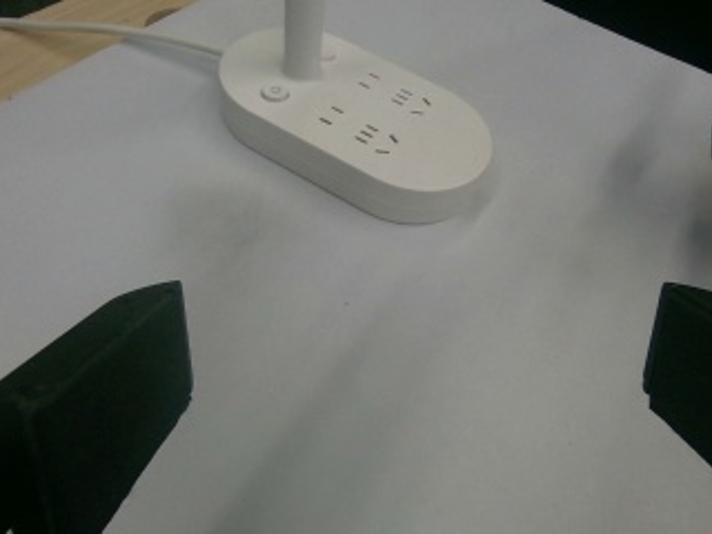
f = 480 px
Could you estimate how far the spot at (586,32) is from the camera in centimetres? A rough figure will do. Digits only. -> 44
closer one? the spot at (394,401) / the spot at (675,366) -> spot at (675,366)
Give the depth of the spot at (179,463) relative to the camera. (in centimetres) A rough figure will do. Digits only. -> 20
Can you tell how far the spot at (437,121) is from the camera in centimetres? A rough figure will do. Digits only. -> 29
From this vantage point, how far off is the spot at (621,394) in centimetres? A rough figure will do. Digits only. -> 24
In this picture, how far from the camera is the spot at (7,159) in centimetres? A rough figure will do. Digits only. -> 28
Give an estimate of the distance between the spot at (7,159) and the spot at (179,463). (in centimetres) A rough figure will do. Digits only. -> 20
